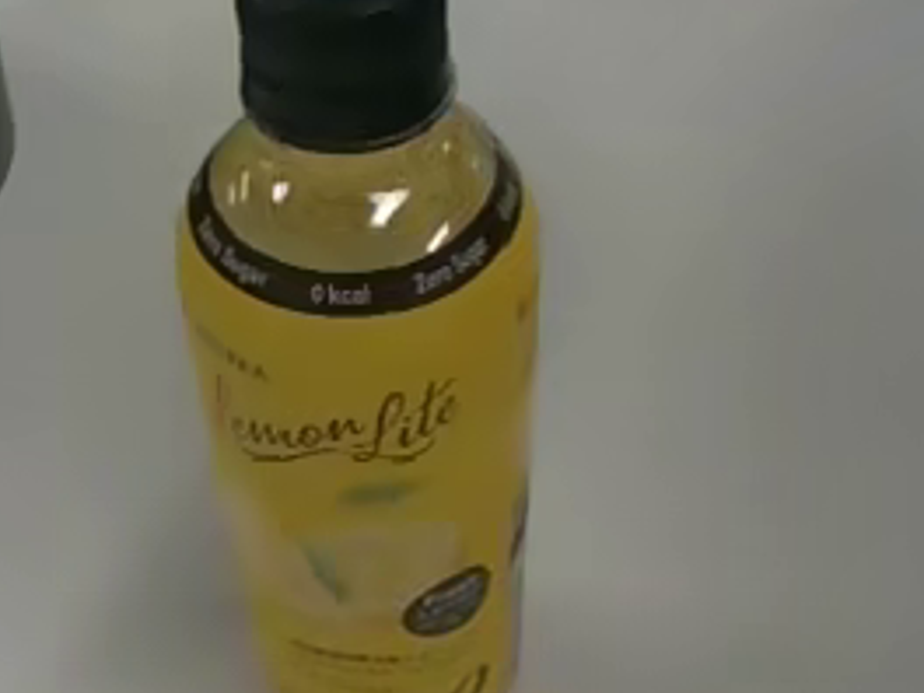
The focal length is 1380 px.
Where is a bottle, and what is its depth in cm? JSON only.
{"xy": [358, 292], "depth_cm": 21.1}
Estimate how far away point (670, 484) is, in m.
0.392
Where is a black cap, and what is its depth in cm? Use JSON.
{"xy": [334, 26], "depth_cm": 18.7}
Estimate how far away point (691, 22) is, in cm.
52.3
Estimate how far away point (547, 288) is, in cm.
43.9
